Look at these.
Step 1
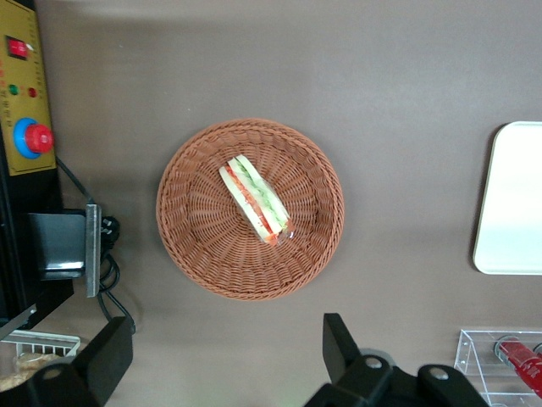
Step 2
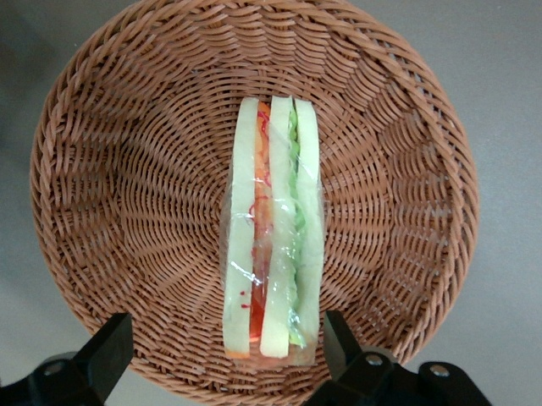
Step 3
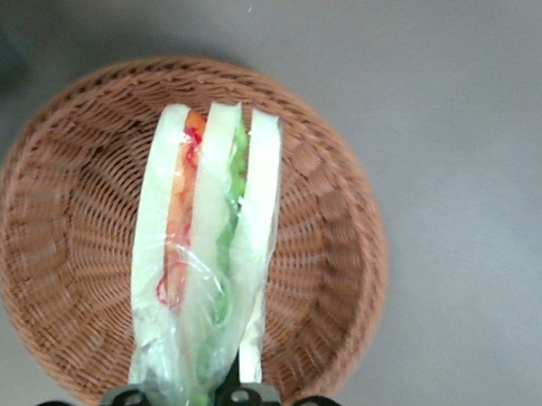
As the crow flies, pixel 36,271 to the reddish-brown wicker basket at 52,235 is 31 millimeters.
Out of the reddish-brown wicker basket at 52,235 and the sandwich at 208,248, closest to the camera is the sandwich.
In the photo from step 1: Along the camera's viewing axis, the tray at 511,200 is 555 millimeters out.
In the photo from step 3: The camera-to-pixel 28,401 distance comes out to 412 millimeters.
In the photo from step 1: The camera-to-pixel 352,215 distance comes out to 568 millimeters.
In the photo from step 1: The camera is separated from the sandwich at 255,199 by 465 millimeters.
